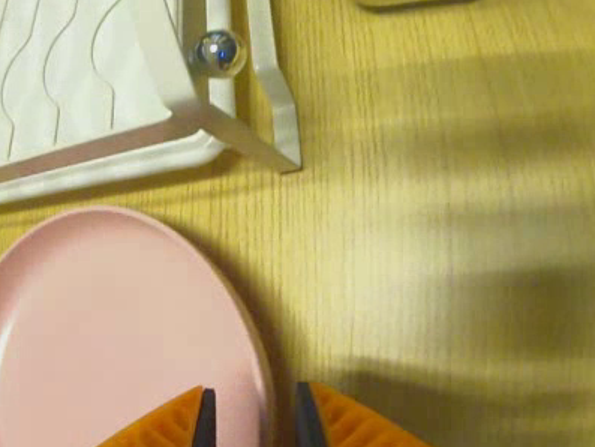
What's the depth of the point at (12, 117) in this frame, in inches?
I'd say 11.1 inches.
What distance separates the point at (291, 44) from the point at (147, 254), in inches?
That's roughly 5.3 inches.
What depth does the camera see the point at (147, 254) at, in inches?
Close to 8.5 inches.
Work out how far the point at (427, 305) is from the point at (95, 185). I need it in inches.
Looks like 6.8 inches.
